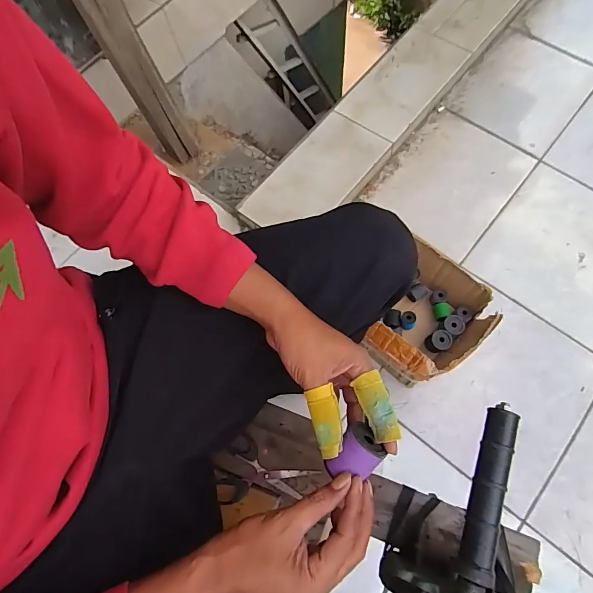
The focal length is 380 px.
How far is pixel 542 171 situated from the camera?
1.018 meters

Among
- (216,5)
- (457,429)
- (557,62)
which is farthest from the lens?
(216,5)

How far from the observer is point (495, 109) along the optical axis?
44.22 inches

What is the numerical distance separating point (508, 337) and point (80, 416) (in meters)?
0.862

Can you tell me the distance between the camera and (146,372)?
1.350 feet

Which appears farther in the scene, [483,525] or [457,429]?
[457,429]

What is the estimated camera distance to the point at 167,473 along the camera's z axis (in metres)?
0.413

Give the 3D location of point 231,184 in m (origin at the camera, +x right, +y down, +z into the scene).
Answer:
(-0.212, -0.366, 1.282)

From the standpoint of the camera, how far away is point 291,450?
0.499 metres

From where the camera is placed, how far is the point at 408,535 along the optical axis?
0.422m

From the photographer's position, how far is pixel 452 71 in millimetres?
1085

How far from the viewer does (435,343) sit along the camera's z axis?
2.688 ft

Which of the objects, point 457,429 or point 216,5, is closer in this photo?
point 457,429

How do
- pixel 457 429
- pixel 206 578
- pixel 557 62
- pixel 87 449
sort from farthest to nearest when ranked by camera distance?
pixel 557 62, pixel 457 429, pixel 87 449, pixel 206 578

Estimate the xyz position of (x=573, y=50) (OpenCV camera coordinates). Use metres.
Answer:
(0.869, -0.766, 1.186)

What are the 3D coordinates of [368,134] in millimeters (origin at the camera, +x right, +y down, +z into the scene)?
(195, -433, 1038)

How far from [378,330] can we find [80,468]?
0.554 m

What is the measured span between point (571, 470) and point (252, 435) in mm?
687

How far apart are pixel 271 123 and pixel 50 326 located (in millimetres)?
2001

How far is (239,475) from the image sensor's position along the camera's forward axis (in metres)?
0.499

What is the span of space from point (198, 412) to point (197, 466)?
0.090 m

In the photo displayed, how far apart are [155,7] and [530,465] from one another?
172.0 centimetres

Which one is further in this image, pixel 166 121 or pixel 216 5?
pixel 216 5
